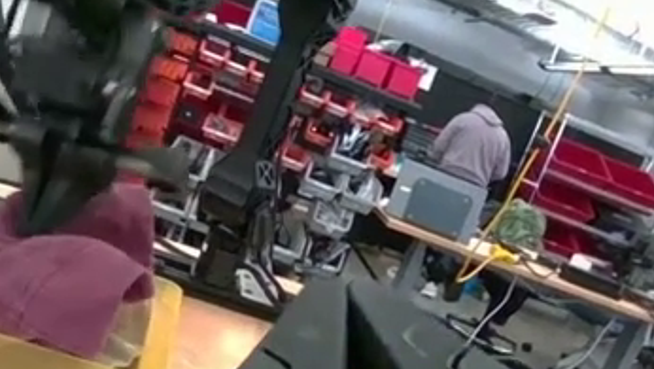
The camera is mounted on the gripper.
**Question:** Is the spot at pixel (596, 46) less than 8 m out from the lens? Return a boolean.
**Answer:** True

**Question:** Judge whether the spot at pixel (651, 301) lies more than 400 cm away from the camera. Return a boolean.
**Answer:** False

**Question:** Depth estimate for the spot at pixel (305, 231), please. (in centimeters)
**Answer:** 218.8

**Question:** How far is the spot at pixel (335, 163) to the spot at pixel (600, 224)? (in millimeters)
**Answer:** 2074

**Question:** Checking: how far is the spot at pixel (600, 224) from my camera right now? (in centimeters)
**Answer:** 355.3

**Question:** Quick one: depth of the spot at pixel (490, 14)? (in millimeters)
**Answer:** 4378

